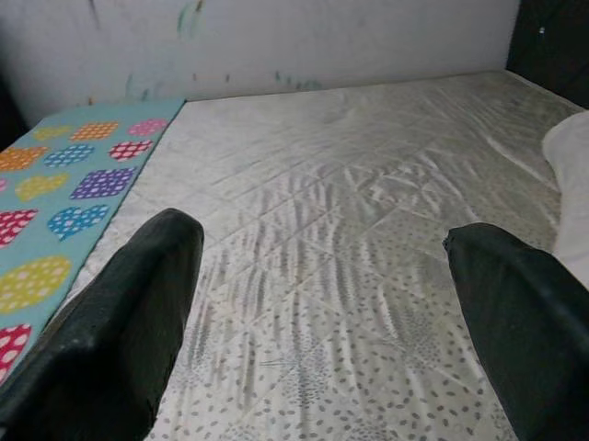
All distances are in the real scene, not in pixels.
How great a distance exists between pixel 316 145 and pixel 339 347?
0.635 m

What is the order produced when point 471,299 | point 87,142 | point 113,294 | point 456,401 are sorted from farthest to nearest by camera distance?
point 87,142 → point 456,401 → point 471,299 → point 113,294

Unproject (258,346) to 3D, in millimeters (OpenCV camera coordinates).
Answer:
(-53, 180, 520)

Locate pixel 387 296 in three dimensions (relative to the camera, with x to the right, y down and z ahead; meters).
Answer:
(0.141, 0.121, 0.575)

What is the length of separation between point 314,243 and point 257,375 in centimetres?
27.1

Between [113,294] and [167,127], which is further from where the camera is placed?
[167,127]

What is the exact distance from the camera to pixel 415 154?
93.9 centimetres

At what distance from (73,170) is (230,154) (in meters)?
0.428

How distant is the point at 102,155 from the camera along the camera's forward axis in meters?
1.071

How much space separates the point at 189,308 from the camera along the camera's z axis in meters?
0.094

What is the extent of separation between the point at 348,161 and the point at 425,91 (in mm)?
561

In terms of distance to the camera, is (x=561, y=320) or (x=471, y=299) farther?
(x=471, y=299)

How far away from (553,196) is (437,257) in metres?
0.329

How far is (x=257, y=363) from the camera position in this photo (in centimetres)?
50.1

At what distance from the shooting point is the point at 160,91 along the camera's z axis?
4.625ft

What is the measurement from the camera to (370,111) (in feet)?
3.911

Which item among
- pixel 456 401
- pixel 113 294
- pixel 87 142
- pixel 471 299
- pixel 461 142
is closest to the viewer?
pixel 113 294

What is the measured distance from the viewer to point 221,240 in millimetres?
721

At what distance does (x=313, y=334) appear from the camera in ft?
1.737

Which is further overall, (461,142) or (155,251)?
(461,142)

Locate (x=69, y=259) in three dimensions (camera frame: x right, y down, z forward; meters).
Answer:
(-0.434, 0.081, 0.715)

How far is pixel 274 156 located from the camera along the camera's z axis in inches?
38.99

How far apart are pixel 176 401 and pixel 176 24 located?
1.248 m
